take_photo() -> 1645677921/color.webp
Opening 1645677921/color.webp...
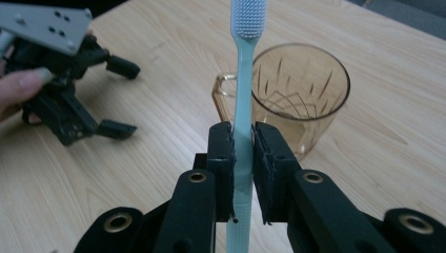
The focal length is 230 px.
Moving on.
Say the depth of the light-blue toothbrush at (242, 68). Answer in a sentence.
The image puts the light-blue toothbrush at (242, 68) at a depth of 10.5 cm.
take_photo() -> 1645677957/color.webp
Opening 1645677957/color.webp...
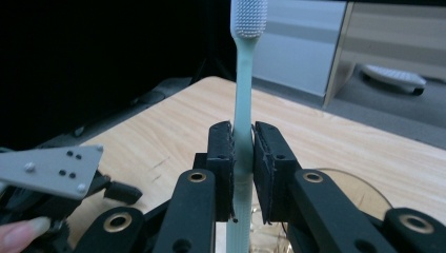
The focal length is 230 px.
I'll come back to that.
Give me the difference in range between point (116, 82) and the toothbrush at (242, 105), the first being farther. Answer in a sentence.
With the toothbrush at (242, 105) set to zero depth, point (116, 82) sits at 123.7 cm.
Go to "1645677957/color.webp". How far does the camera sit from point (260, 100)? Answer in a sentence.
Point (260, 100) has a depth from the camera of 48.0 cm.
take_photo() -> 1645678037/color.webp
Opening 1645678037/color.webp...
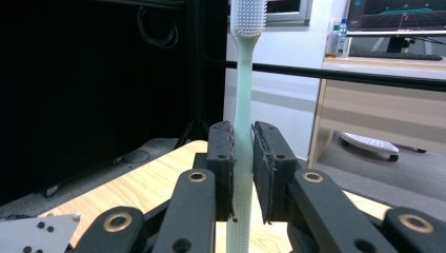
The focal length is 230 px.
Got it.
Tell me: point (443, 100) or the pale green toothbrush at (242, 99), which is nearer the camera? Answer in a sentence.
Of point (443, 100) and the pale green toothbrush at (242, 99), nearest the camera position is the pale green toothbrush at (242, 99).
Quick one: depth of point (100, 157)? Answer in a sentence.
The depth of point (100, 157) is 135.4 cm.
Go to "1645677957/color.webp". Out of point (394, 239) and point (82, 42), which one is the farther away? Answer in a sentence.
Of point (394, 239) and point (82, 42), the camera is farther from point (82, 42).
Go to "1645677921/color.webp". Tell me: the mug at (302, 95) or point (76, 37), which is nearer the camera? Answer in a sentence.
Between the mug at (302, 95) and point (76, 37), the lens is nearest to point (76, 37).
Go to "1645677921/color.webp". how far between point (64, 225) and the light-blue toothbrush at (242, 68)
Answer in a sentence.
Measured point to point, point (64, 225) and the light-blue toothbrush at (242, 68) are 24.2 cm apart.
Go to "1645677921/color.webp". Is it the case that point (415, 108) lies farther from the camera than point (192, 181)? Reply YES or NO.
YES.
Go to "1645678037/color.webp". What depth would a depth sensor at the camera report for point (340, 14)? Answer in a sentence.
Along the camera's viewing axis, point (340, 14) is 139.8 cm out.
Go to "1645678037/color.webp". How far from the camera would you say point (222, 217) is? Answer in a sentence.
The depth at point (222, 217) is 8.1 cm.
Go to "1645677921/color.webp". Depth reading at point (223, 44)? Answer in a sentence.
The z-distance from the camera to point (223, 44) is 34.5 cm.
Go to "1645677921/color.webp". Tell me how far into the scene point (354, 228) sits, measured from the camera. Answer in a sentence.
The camera is separated from point (354, 228) by 5.2 cm.
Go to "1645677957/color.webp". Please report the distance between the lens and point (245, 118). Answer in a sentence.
Relative to the camera, point (245, 118) sits at a depth of 10.2 cm.
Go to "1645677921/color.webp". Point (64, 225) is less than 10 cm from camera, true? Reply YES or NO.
NO.
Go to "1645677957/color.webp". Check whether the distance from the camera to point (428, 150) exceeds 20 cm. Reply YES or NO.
YES.
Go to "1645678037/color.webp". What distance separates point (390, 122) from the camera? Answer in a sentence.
Measured from the camera, point (390, 122) is 125.4 cm away.
